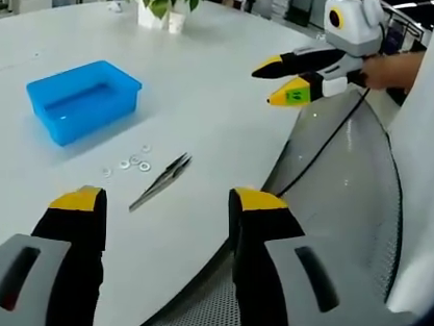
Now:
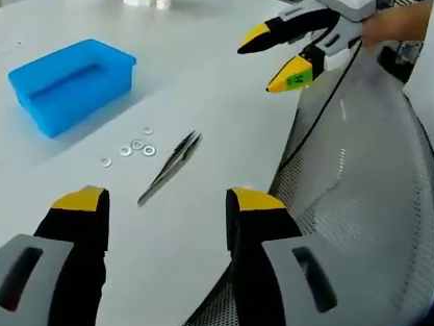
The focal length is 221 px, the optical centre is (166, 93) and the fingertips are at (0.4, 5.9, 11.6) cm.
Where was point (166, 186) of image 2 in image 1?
[155, 197]
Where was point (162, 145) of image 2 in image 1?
[157, 162]
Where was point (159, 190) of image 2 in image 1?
[149, 200]
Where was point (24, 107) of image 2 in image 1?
[38, 117]
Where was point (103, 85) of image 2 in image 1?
[111, 105]
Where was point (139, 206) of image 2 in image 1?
[131, 212]
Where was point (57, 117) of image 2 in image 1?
[69, 129]
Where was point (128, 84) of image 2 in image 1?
[133, 106]
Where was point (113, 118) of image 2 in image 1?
[117, 134]
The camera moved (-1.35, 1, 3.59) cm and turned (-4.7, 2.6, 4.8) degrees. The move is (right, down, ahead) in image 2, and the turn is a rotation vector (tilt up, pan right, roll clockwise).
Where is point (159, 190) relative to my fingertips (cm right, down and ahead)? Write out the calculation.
Same point in image 1: (149, 200)
Lens distortion: too large to triangulate
Depth by eye ≈ 21.0 cm
Right of the camera ≈ -0.7 cm
Down from the camera ≈ 9.9 cm
Offset = (right, down, depth) - fingertips = (-0.7, 9.9, 21.0) - (0.4, 5.9, 11.6) = (-1.1, 4.0, 9.4) cm
Would closing now pinch that exact spot? no
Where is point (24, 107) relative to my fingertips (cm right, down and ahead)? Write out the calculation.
Same point in image 1: (38, 117)
Lens distortion: too large to triangulate
Depth by eye ≈ 27.1 cm
Right of the camera ≈ -20.5 cm
Down from the camera ≈ 2.1 cm
Offset = (right, down, depth) - fingertips = (-20.5, 2.1, 27.1) - (0.4, 5.9, 11.6) = (-20.9, -3.8, 15.5) cm
Would closing now pinch that exact spot? no
